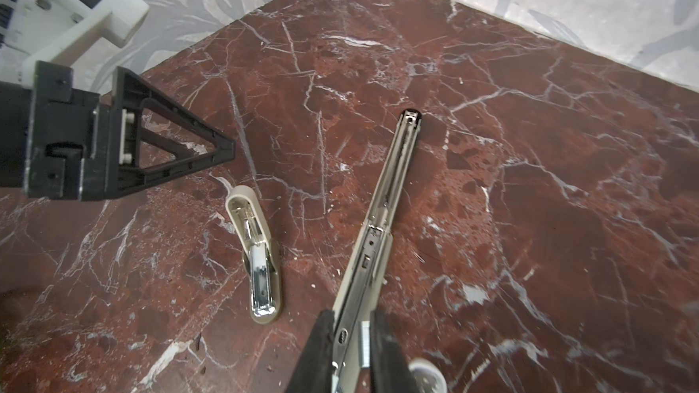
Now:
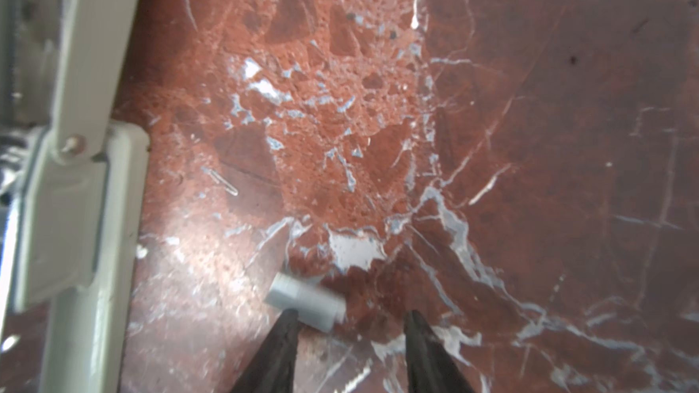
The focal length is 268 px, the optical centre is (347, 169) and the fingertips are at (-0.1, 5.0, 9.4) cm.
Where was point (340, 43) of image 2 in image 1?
[461, 214]
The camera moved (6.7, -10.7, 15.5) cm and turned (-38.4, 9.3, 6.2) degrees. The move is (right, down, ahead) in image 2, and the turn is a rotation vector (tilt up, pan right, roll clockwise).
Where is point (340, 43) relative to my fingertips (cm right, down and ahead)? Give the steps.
In image 1: (461, 214)
Lens distortion: small
Without the rotation = (461, 214) rotated by (38.4, -9.3, -6.2) degrees = (417, 12)
Disparity in x = 417 - 340 = 77 px
Pixels from centre = 417 - 347 = 70 px
Depth = (focal length · move right - pixels from centre · move ahead) / disparity = (268 · 6.7 - 70 · 15.5) / 77 = (1795.6 - 1085) / 77 = 710.6 / 77 = 9.2 cm
Right of the camera ≈ -0.3 cm
Down from the camera ≈ -4.0 cm
Offset = (right, down, depth) - fingertips = (-0.3, -4.0, 9.2) - (-0.1, 5.0, 9.4) = (-0.2, -9.0, -0.2) cm
Is that point where the fingertips would close? no
